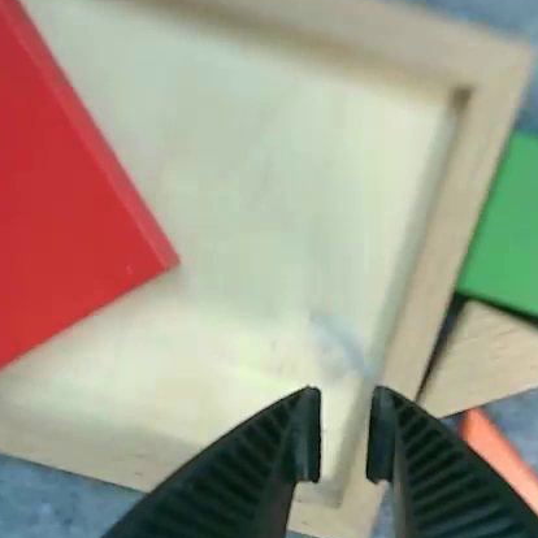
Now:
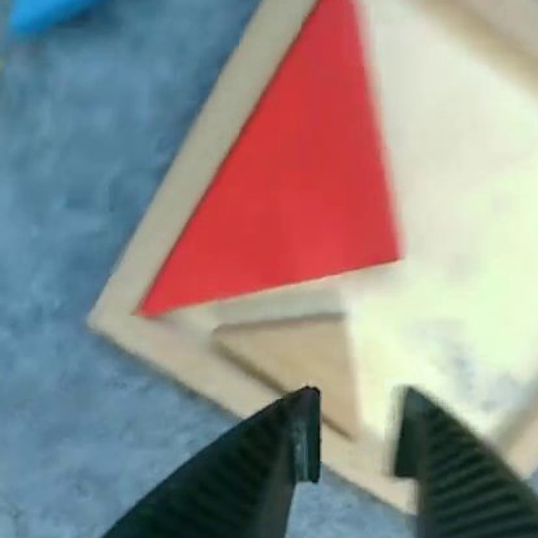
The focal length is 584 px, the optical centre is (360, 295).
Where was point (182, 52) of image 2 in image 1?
out of view
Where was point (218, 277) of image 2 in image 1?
out of view
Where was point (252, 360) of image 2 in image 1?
[76, 413]
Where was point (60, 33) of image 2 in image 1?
out of view
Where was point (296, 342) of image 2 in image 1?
[115, 382]
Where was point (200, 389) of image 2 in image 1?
[32, 457]
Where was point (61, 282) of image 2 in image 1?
out of view
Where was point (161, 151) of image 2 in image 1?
out of view
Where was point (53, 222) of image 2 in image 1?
out of view
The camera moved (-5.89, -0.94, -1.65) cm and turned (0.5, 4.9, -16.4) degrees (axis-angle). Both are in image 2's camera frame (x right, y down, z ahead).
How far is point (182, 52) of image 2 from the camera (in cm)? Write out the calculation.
Same point in image 1: out of view, so can't triangulate
Depth ≈ 14.0 cm
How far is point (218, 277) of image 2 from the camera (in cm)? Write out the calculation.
Same point in image 1: out of view, so can't triangulate
Depth ≈ 14.3 cm
